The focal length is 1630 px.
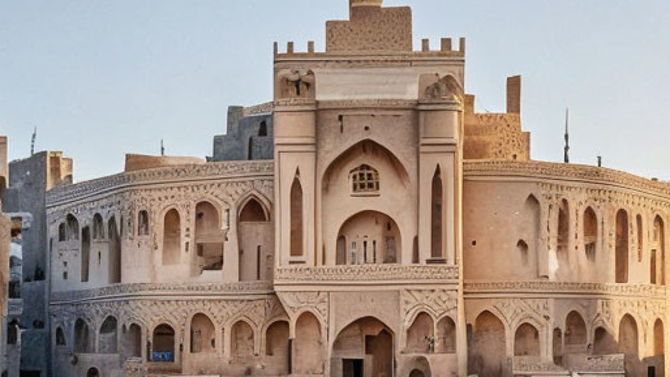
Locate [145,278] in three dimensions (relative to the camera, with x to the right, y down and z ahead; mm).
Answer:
(-7953, 3773, 68809)

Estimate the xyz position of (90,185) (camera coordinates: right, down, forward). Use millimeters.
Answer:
(-10840, -118, 72784)

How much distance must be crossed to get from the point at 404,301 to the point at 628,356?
11412 mm

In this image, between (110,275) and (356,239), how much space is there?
11386mm

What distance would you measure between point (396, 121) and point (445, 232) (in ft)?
15.9

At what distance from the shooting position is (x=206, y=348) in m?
67.6

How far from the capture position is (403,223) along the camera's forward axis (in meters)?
65.3

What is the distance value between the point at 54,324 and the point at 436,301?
64.7 feet

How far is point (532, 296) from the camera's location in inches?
2642

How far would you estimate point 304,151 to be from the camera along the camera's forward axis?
214 ft

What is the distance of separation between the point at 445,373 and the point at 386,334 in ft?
14.0

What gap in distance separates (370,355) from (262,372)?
445cm

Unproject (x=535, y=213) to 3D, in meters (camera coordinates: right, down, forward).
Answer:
(8.35, 1.03, 67.93)

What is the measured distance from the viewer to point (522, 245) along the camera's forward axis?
2671 inches

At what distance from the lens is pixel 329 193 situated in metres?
66.0

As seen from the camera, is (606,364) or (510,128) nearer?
(606,364)

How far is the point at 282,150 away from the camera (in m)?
65.6

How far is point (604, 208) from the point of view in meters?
69.9

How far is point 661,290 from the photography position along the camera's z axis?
241 feet
